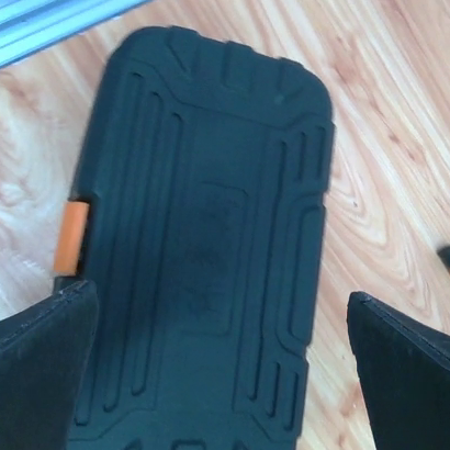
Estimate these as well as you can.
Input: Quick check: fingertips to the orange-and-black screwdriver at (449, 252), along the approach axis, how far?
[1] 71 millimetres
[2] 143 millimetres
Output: 2
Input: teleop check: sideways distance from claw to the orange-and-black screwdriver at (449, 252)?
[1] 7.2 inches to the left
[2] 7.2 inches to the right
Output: 2
